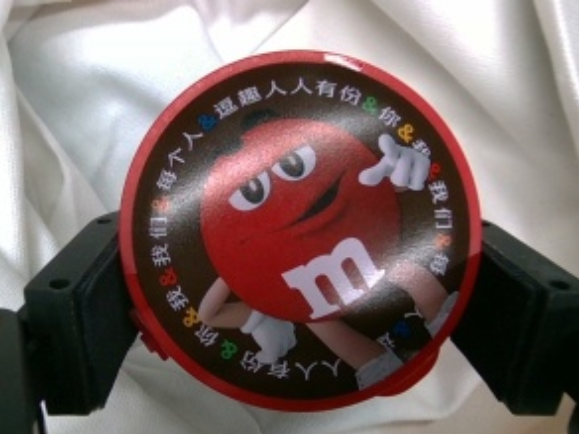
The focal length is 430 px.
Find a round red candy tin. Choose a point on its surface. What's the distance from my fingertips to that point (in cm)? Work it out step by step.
Where the fingertips would meet: pixel (298, 245), depth ≈ 11.2 cm
Round red candy tin: pixel (302, 222), depth ≈ 8.1 cm
Forward = object depth - fingertip depth = 8.1 - 11.2 = -3.1 cm
Right of the fingertips ≈ -0.2 cm
Down from the fingertips ≈ -0.5 cm
Straight-line distance = √(forward² + right² + down²) = √((-3.1)² + (-0.2)² + (-0.5)²) = 3.1 cm
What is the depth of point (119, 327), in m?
0.085
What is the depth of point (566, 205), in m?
0.157
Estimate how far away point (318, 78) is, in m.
0.079
